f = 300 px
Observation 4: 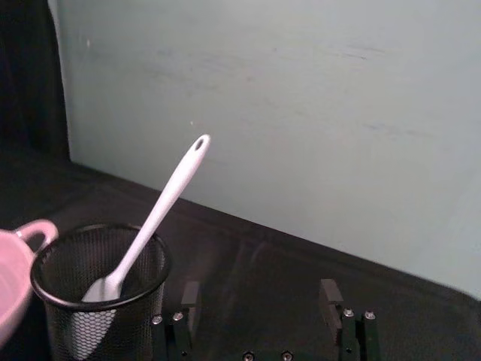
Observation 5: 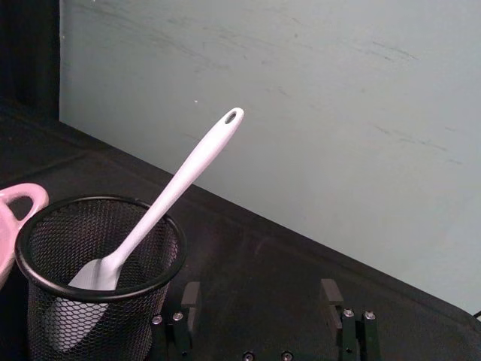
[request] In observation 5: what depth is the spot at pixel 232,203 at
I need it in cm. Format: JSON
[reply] {"answer_cm": 43.0}
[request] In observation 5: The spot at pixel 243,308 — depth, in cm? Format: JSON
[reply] {"answer_cm": 29.6}
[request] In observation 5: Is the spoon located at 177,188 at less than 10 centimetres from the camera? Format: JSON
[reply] {"answer": false}
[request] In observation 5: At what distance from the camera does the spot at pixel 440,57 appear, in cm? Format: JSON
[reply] {"answer_cm": 55.0}
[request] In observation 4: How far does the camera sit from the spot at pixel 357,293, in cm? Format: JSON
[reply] {"answer_cm": 37.3}
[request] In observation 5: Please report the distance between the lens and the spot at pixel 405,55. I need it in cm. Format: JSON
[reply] {"answer_cm": 56.5}
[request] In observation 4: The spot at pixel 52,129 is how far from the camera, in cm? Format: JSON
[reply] {"answer_cm": 85.2}
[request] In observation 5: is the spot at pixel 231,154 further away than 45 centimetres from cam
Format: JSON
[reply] {"answer": true}
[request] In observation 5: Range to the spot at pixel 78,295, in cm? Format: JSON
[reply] {"answer_cm": 13.8}
